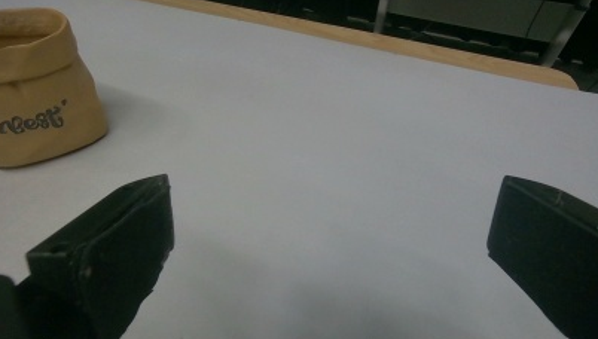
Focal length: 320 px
(1) Depth-wise, which is further back, the bag or point (164, 119)?
Solution: point (164, 119)
